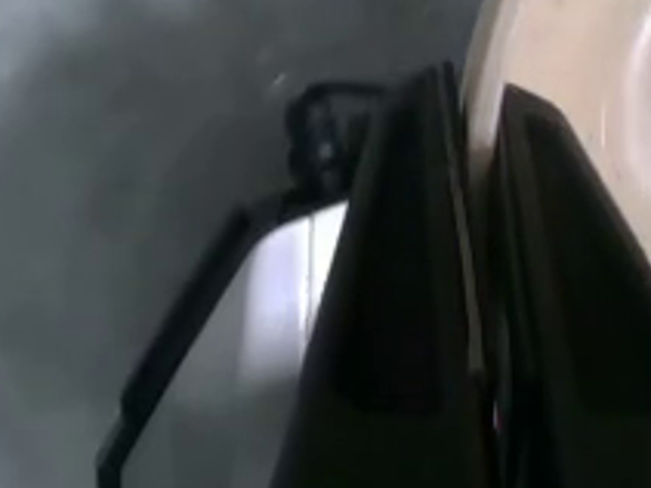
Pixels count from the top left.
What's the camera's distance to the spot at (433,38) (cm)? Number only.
73.8
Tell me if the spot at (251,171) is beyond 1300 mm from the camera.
no
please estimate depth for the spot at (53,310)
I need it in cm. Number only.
74.2
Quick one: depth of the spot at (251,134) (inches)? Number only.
28.9
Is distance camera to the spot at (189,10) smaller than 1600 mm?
yes
